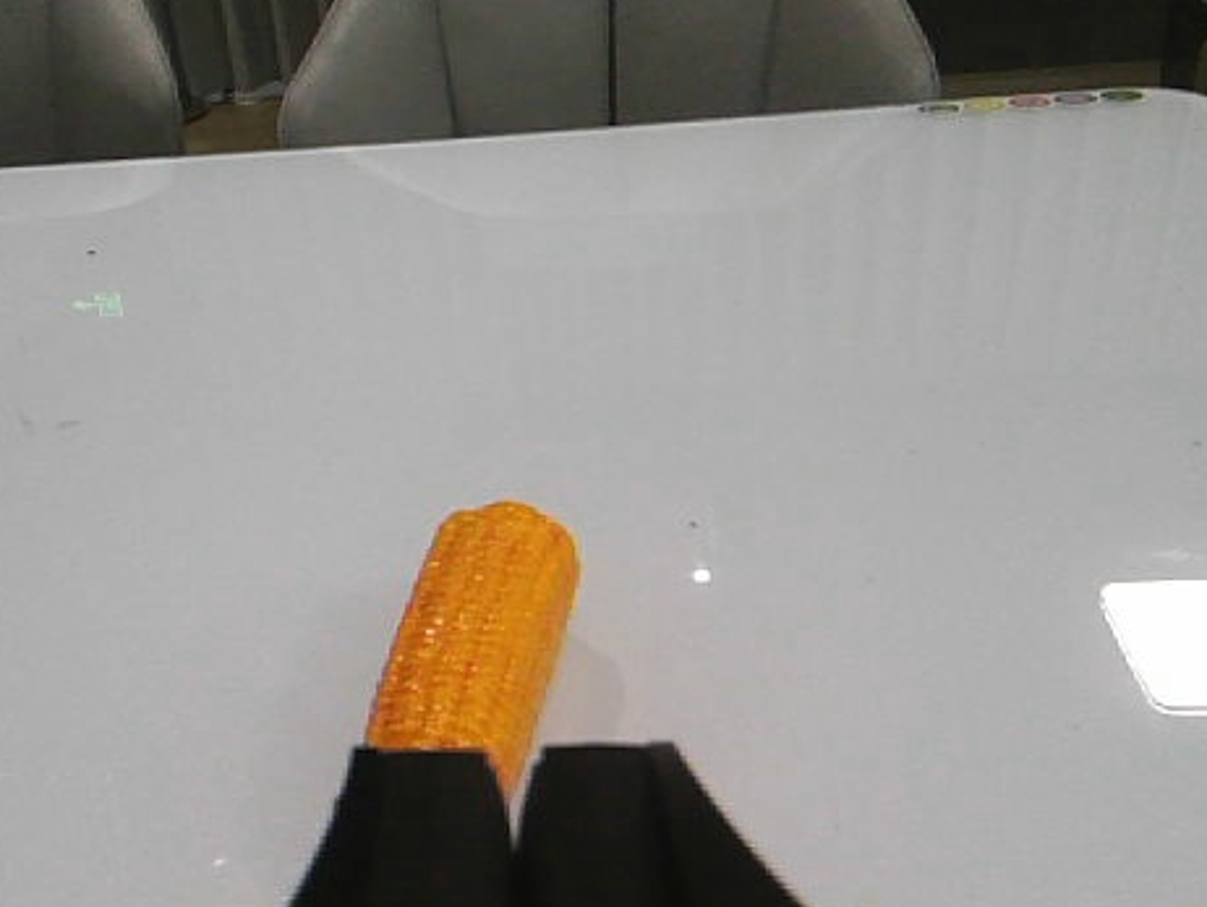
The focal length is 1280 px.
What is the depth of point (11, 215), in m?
0.806
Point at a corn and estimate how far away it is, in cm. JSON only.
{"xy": [484, 618], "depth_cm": 34.0}
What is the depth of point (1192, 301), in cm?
55.9
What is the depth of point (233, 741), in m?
0.371
